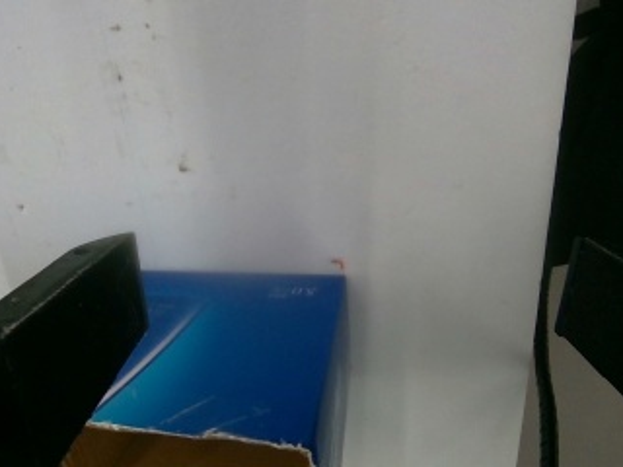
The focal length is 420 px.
Prompt: How far from the camera would you say point [183, 67] is? Use centimeters. Format: JSON
Response: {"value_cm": 28.7}

Prompt: Could you figure out which of point [205, 431] and point [359, 158] is farther away? Format: JSON
Response: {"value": "point [359, 158]"}

Prompt: Quick one: depth of point [394, 275]? Use centimeters. Format: JSON
Response: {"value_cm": 31.7}

Prompt: Point [108, 193] is how far from the camera? Use centimeters. Format: JSON
Response: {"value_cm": 33.2}

Prompt: If you stretched a string from point [359, 158] straight to point [183, 67], how long would it be? Use centimeters. Format: JSON
Response: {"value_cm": 13.5}

Prompt: For this image, determine the depth of point [220, 320]. Use centimeters. Format: JSON
Response: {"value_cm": 27.1}

Prompt: Distance of point [222, 349] from camera < 49 centimetres? Format: JSON
Response: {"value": true}

